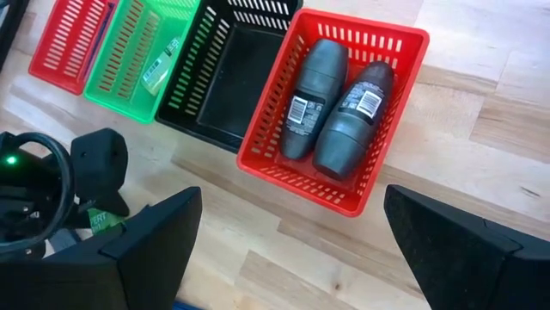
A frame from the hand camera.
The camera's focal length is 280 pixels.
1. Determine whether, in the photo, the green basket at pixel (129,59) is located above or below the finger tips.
above
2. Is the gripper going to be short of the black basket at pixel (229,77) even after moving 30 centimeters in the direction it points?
no
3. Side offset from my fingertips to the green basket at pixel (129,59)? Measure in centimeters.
left: 19.6
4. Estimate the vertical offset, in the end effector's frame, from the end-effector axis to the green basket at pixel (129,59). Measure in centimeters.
up: 4.2
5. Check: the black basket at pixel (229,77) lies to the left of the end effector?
yes
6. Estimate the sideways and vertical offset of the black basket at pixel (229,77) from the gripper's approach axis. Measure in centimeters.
left: 6.3 and up: 2.3
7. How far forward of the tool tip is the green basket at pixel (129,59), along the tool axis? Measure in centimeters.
28.0
